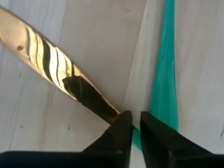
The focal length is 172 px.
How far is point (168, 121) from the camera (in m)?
0.11
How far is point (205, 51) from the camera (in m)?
0.11
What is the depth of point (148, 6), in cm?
10.7
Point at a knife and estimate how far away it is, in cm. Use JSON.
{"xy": [38, 53], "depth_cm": 10.3}
